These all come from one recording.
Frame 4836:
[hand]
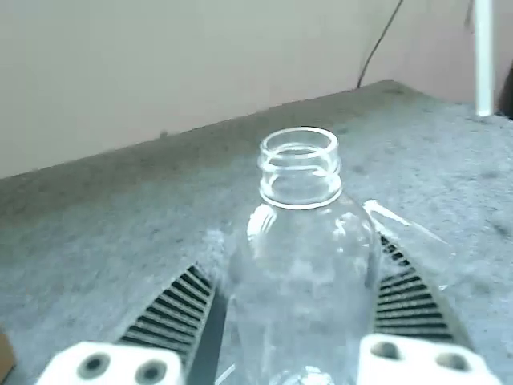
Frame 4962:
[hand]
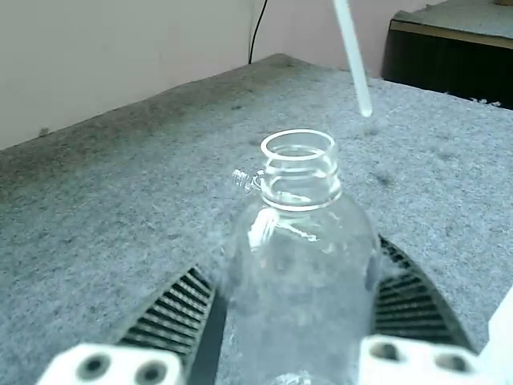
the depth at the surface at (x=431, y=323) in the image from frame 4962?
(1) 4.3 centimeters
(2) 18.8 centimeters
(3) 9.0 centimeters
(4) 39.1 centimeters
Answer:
3
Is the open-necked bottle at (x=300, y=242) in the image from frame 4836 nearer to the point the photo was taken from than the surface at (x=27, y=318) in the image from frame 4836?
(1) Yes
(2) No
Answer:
1
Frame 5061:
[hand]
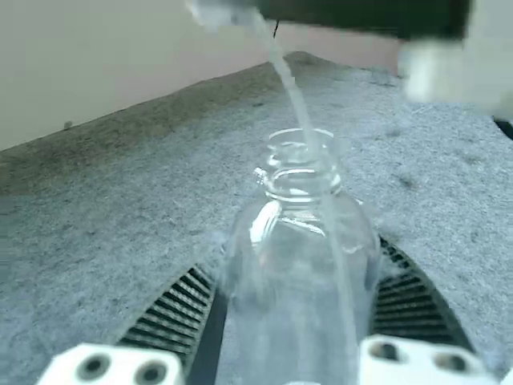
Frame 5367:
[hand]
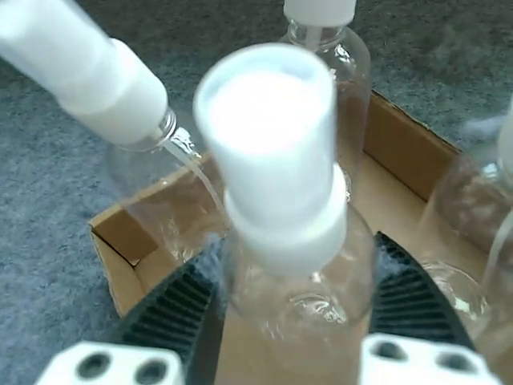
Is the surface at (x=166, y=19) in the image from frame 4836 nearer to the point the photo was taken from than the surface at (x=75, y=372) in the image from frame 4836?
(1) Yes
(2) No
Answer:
2
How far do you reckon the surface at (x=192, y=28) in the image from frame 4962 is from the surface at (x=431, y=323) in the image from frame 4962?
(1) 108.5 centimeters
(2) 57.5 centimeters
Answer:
2
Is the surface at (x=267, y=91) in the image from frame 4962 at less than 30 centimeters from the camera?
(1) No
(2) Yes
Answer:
1
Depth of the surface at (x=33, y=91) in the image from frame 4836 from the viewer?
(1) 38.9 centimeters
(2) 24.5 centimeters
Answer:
1
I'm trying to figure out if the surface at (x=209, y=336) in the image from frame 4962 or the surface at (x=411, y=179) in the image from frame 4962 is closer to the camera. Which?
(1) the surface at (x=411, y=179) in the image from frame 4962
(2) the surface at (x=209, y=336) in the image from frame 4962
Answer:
2
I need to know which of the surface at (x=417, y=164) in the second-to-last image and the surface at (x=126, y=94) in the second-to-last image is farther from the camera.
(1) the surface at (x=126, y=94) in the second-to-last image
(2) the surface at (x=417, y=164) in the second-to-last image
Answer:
1
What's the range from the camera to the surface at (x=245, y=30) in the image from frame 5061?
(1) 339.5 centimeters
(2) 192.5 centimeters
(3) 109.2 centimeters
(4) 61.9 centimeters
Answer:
4
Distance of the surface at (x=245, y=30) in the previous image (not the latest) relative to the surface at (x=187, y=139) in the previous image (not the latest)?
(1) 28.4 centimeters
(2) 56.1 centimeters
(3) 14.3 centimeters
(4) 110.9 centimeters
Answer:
1
